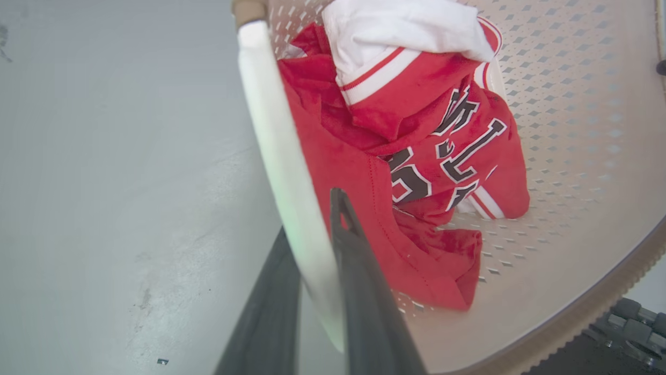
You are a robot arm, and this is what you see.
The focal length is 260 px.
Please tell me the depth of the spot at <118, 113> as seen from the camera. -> roughly 272mm
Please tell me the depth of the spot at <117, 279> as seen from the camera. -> roughly 277mm
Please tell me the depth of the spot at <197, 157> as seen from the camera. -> roughly 290mm
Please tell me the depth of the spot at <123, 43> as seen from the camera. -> roughly 269mm
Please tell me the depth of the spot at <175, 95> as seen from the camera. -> roughly 283mm
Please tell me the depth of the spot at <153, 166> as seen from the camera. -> roughly 281mm
